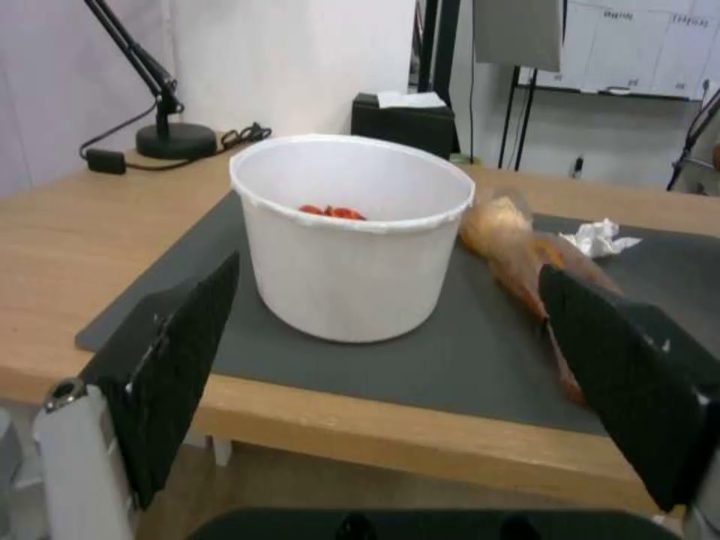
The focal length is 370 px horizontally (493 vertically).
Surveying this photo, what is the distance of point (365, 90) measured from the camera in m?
0.84

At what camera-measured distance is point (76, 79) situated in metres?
0.91

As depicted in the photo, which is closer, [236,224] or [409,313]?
[409,313]

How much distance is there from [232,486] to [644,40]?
3.15 m

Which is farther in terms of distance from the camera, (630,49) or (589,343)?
(630,49)

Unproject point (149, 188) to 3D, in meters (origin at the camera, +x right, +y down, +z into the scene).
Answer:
(-0.306, -0.088, 0.520)

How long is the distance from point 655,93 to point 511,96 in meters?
0.99

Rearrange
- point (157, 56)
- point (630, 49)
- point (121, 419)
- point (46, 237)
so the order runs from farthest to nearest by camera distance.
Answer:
point (630, 49)
point (157, 56)
point (46, 237)
point (121, 419)

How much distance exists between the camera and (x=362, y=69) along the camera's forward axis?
0.82 meters

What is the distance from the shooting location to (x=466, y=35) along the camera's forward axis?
2606 millimetres

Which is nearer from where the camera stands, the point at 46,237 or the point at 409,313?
the point at 409,313

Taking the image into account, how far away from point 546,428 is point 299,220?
0.20m

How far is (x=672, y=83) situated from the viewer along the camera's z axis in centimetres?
250.7

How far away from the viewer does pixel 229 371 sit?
0.27 metres

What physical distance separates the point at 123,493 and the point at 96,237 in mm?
422

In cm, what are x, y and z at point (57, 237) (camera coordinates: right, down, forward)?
(-33.3, -2.6, 39.0)

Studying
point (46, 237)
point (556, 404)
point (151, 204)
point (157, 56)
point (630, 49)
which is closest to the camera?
point (556, 404)

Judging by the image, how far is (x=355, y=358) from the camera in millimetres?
290

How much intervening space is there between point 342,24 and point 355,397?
0.72m

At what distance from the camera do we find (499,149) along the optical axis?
9.340 feet

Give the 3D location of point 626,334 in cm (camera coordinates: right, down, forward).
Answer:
(6.1, 1.1, 8.2)

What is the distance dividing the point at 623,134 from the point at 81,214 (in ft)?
11.08

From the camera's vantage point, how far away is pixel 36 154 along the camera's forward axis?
0.98 metres
